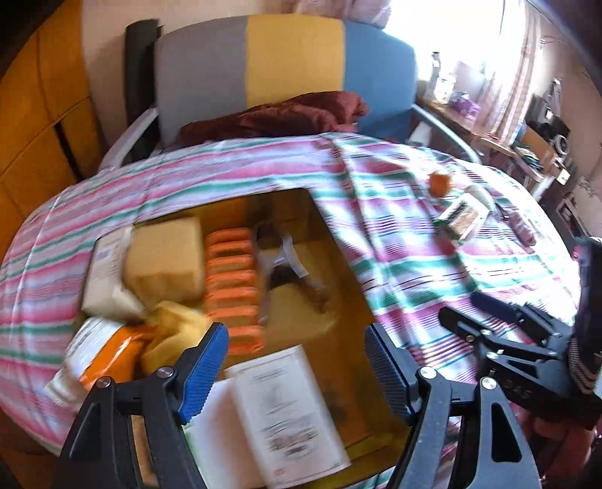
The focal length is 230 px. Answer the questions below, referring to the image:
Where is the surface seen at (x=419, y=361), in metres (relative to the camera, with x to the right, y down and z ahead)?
(0.120, 0.095, 0.187)

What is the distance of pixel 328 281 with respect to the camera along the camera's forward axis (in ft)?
0.800

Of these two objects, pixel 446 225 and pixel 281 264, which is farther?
pixel 446 225

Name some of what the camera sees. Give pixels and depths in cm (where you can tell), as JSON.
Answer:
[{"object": "tan block", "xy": [166, 256], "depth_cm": 18.2}, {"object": "container", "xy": [339, 263]}, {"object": "orange-and-white packet", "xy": [102, 357]}, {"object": "white printed box", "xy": [286, 406], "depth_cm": 12.5}, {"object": "striped cloth", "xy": [226, 166], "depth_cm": 34.6}]

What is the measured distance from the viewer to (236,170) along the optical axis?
33.6cm

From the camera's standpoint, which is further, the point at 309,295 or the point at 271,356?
the point at 309,295

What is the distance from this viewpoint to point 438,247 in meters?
0.279

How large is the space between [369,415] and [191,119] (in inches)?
39.88

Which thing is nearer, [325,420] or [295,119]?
[325,420]

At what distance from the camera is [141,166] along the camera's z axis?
358mm

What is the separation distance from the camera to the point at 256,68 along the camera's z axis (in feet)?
2.022

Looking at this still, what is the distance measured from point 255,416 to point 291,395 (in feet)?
0.090

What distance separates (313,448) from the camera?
0.109 m

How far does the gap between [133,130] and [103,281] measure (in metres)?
0.670

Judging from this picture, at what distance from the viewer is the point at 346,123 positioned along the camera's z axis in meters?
0.565

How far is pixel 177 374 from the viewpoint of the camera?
7.1 centimetres

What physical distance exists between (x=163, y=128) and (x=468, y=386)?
42.00 inches

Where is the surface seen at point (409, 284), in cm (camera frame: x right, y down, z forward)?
(12.9, 2.5, 24.1)
